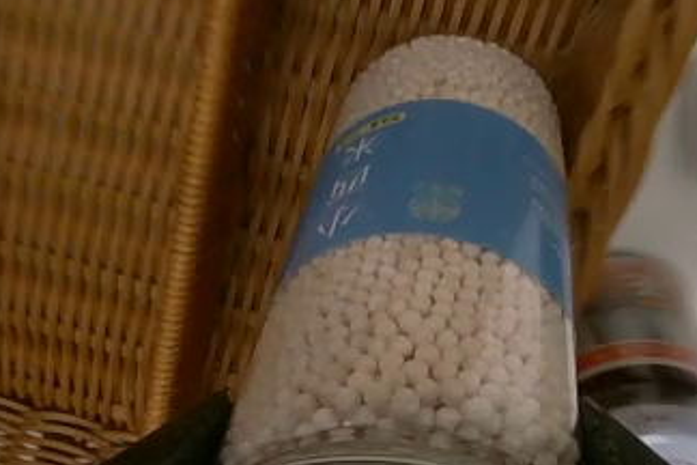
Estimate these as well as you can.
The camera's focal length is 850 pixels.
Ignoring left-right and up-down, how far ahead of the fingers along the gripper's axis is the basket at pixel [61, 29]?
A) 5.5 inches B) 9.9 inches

A

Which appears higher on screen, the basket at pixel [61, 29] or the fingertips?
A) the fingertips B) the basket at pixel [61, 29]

B

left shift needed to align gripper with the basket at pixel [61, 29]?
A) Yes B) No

A

